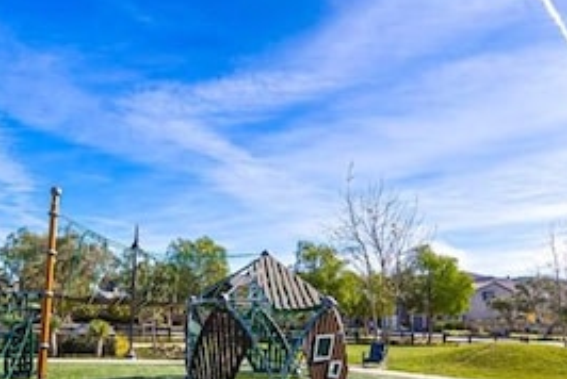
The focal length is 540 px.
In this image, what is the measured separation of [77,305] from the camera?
106ft

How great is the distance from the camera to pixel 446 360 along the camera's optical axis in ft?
67.7

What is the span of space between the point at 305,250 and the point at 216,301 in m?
40.5

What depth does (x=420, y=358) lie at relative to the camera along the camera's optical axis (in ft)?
73.9

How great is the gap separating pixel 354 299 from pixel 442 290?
23.0 feet

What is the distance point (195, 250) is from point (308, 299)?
4040 centimetres

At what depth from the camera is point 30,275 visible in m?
42.9

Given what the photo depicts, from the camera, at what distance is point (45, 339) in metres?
10.8

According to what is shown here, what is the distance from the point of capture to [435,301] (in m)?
46.1

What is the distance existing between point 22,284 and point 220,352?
34.8 metres

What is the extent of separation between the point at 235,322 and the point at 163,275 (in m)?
34.7

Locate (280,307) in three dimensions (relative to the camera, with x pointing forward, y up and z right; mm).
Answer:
(12965, -2925, -135)

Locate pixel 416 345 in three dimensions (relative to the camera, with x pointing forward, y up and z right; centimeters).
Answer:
(3504, -1018, 817)

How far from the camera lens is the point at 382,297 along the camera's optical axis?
4064cm

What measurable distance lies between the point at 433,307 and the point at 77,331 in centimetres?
3291

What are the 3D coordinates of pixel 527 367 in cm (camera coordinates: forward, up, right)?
(1889, -609, 789)

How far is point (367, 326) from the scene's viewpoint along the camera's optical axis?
165 ft

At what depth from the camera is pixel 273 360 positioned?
15120mm
